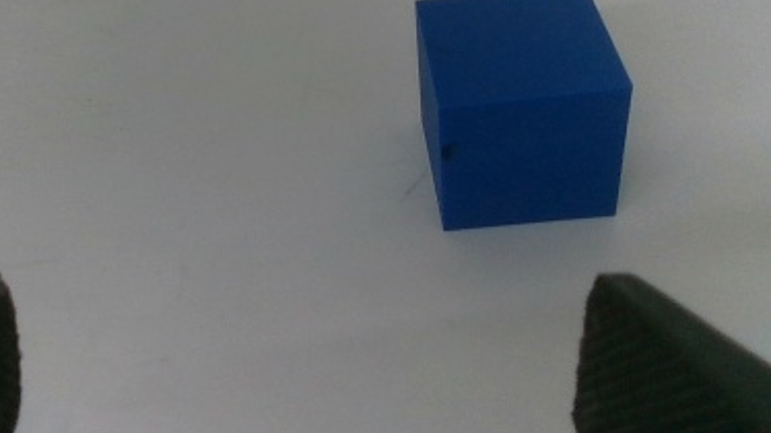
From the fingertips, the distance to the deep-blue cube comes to 15 cm.
